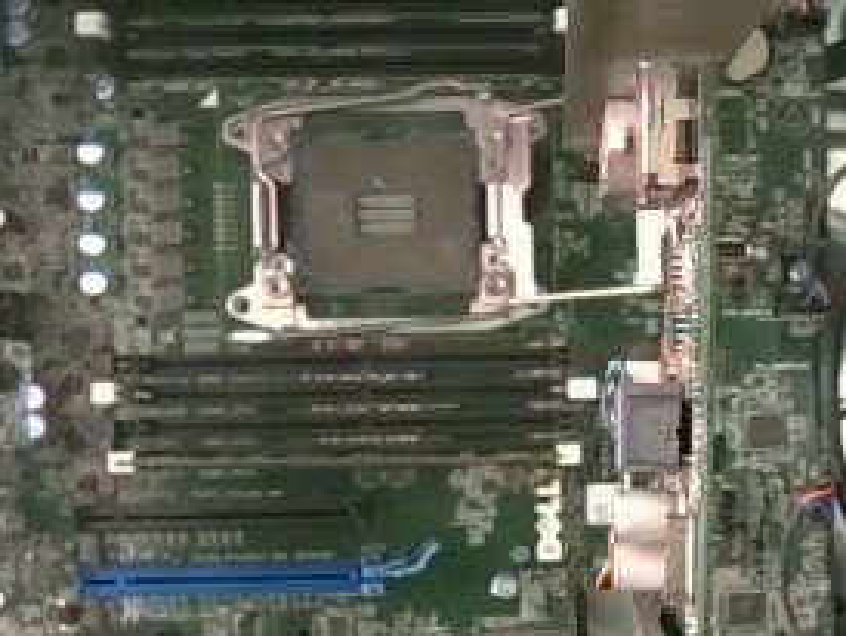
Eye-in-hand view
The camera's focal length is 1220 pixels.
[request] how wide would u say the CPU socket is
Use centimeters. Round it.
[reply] 9
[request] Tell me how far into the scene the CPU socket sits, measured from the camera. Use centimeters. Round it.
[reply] 39
